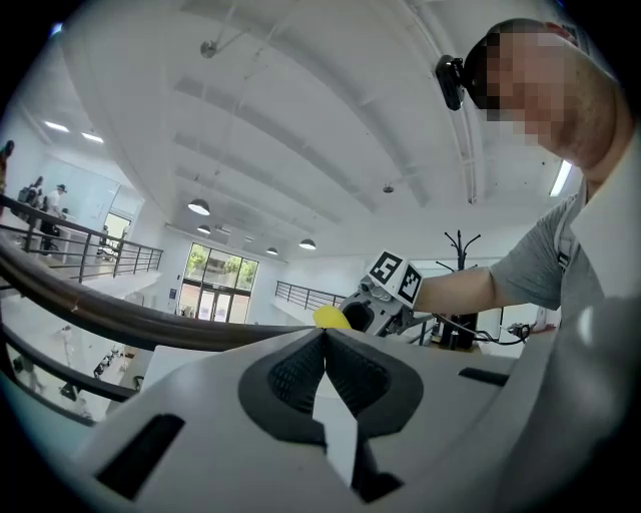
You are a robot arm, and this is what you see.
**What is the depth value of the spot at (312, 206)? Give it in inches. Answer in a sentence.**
The range from the camera to the spot at (312, 206) is 186.9 in.

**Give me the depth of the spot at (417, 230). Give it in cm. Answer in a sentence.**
The distance from the camera to the spot at (417, 230) is 364.4 cm.

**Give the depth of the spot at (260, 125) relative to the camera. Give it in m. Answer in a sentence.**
Seen from the camera, the spot at (260, 125) lies at a depth of 2.168 m.

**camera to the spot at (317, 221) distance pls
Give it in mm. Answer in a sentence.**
The camera is separated from the spot at (317, 221) by 5628 mm.

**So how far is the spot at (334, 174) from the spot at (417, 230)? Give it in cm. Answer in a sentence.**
Taking depth into account, the spot at (334, 174) and the spot at (417, 230) are 260.4 cm apart.

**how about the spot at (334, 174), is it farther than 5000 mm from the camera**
no

